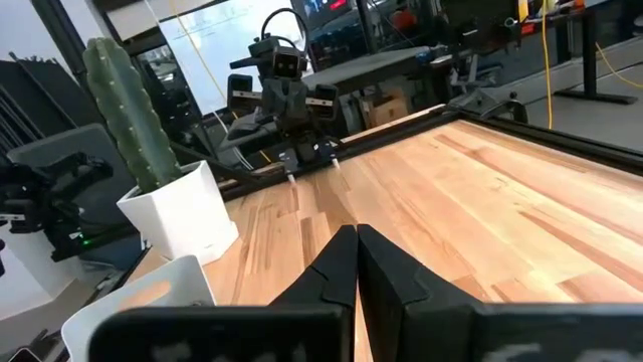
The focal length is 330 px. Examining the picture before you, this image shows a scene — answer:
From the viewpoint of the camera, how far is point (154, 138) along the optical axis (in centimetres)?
49.2

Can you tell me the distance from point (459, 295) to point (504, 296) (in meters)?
0.276

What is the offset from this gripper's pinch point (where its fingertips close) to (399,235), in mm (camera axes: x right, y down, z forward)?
(82, 52, 317)

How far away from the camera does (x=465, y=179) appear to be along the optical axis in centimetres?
50.5

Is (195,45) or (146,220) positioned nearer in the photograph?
(146,220)

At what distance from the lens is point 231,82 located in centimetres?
55.1

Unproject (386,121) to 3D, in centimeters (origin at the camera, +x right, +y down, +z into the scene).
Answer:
(64.1, -67.0, 359.2)

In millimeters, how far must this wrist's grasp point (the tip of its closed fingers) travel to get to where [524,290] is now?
256

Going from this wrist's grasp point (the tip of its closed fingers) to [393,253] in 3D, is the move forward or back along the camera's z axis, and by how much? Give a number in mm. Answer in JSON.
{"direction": "back", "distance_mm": 29}

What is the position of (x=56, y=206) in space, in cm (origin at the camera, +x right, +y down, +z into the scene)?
(-62.0, 5.6, 73.2)

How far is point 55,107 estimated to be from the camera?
8.686 feet

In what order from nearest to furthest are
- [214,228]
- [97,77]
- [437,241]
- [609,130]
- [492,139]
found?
1. [437,241]
2. [97,77]
3. [214,228]
4. [492,139]
5. [609,130]

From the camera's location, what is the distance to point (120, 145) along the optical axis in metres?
0.482

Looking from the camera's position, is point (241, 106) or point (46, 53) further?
point (46, 53)

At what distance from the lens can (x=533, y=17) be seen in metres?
2.419

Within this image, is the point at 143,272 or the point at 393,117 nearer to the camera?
the point at 143,272

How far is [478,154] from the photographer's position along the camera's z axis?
56.6 centimetres

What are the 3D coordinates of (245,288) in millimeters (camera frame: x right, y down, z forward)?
(-110, 141, 429)

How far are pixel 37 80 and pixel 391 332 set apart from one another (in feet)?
11.767

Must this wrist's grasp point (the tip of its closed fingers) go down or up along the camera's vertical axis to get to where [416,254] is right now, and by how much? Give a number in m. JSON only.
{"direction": "down", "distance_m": 0.066}

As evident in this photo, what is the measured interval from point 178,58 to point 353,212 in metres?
3.302

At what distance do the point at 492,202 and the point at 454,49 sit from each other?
2.324 m

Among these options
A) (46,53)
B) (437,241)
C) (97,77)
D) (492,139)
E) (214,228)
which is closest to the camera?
(437,241)

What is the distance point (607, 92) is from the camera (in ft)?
9.423

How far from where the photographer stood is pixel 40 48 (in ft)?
9.420

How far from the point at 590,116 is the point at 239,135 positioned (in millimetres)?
2853

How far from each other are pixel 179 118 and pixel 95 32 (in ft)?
3.598
